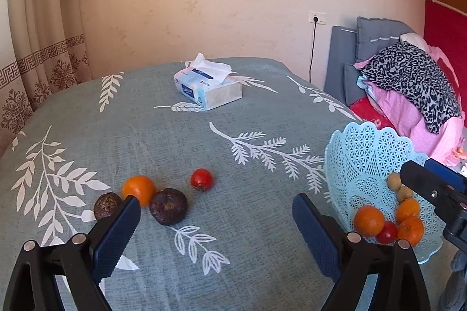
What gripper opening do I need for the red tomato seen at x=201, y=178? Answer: 2.7 centimetres.
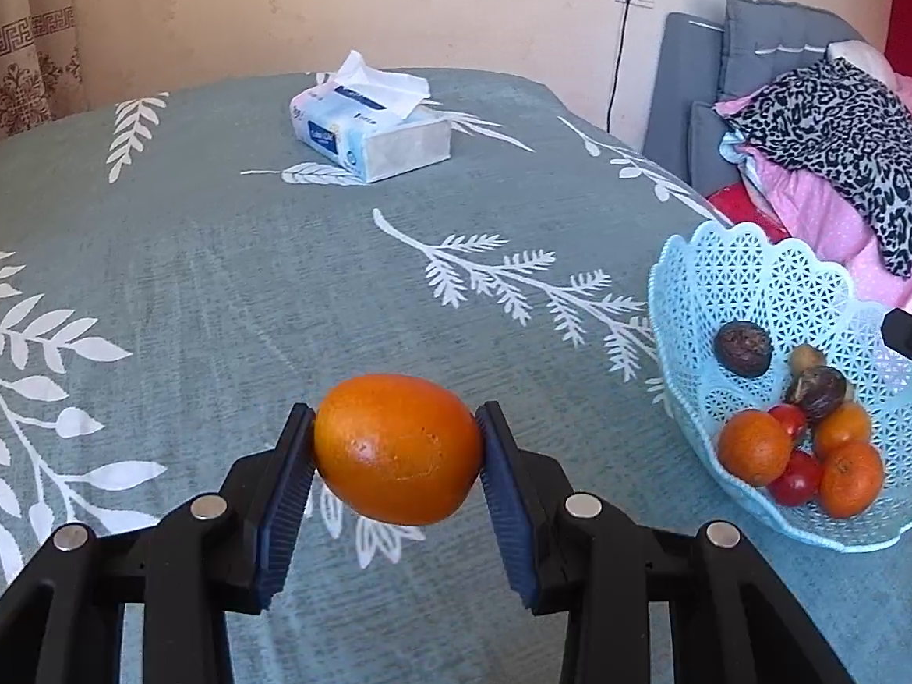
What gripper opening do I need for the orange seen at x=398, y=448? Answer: 3.8 centimetres.
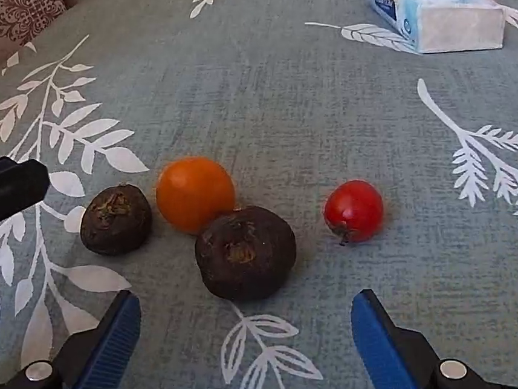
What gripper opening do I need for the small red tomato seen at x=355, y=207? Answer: 2.7 centimetres.
